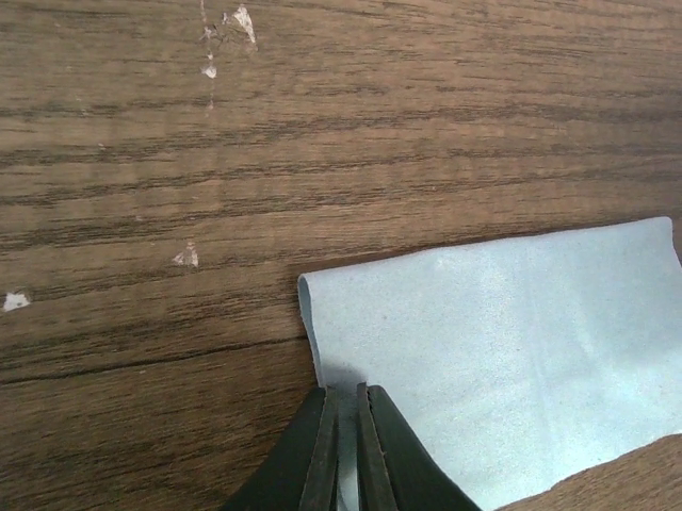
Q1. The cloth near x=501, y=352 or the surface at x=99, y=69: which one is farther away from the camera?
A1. It's the cloth near x=501, y=352.

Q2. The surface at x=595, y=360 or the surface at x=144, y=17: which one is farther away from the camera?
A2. It's the surface at x=595, y=360.

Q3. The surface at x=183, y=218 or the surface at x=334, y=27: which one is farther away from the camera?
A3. It's the surface at x=334, y=27.

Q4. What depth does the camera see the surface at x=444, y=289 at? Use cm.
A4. 11.3 cm or so.

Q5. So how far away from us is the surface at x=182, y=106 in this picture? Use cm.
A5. Looks like 10.0 cm.

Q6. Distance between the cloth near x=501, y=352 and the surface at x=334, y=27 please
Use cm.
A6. Just about 10.3 cm.

